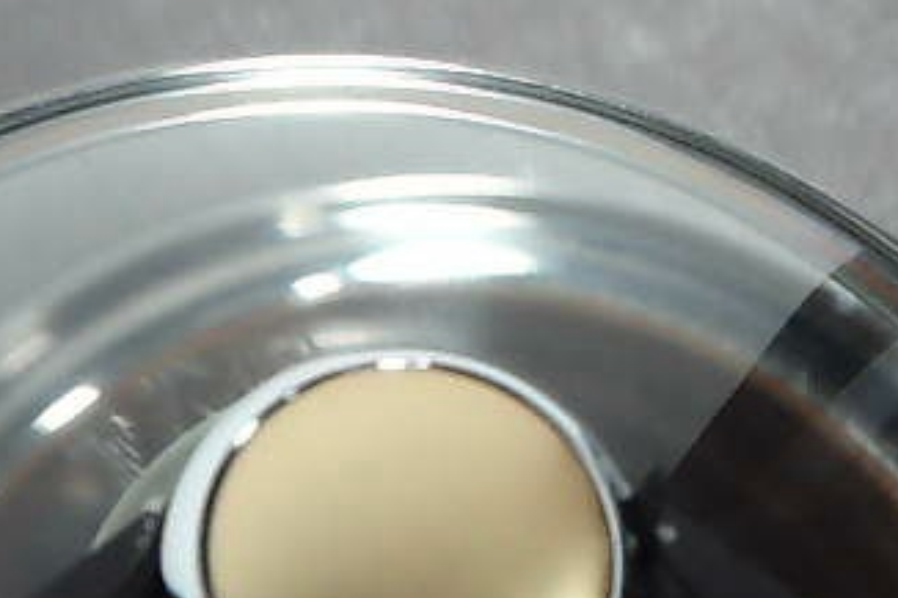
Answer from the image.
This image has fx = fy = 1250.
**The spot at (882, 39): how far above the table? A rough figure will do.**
0.00 m

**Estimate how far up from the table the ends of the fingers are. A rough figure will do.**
0.22 m

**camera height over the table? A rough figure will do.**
0.34 m

